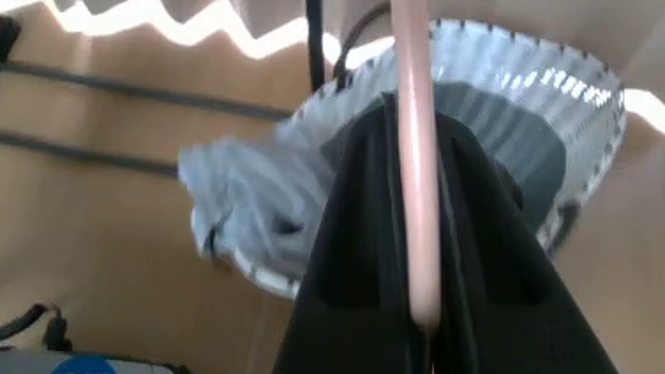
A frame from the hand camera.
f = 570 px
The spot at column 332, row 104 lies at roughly 72.1 cm from the camera.
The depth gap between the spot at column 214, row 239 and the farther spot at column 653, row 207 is 45.8 cm.
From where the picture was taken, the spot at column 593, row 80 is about 73.6 cm away.
